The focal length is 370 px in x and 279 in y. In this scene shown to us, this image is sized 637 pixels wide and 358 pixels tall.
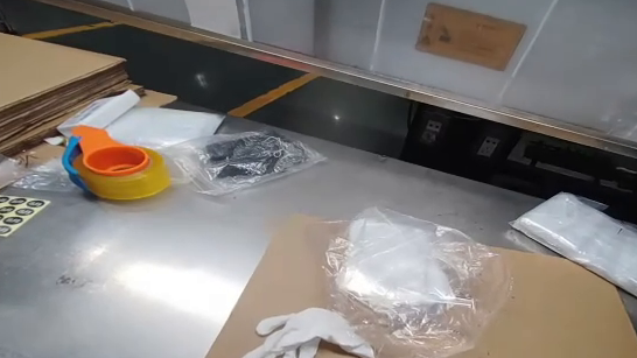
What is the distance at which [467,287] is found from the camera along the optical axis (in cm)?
46.1

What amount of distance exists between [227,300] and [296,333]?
112 mm

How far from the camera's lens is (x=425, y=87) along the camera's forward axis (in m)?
0.644

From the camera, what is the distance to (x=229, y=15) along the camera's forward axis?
0.701 meters

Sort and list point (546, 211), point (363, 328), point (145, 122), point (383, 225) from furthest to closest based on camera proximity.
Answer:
1. point (145, 122)
2. point (546, 211)
3. point (383, 225)
4. point (363, 328)

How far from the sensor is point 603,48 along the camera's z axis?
491mm

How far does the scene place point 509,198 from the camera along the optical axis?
662 millimetres

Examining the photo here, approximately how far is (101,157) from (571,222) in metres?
0.757

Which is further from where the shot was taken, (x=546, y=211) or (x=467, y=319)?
(x=546, y=211)

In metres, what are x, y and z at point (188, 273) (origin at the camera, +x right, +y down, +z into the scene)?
(-0.165, 0.161, 0.490)

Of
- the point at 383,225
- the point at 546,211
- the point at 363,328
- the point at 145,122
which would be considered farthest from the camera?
the point at 145,122

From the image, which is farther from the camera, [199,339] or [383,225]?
[383,225]

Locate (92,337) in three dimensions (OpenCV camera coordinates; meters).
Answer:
(-0.240, 0.225, 0.408)

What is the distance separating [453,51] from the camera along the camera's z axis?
1.964ft

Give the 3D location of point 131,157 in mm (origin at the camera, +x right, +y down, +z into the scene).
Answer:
(-268, -35, 626)

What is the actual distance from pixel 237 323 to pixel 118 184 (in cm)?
34.4

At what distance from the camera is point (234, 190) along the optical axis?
0.638 meters

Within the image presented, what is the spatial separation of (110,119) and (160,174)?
19.8 cm

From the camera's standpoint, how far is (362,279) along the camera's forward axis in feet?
1.488

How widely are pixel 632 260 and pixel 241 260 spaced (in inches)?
23.96

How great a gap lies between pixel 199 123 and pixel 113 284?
1.425ft

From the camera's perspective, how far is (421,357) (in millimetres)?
353
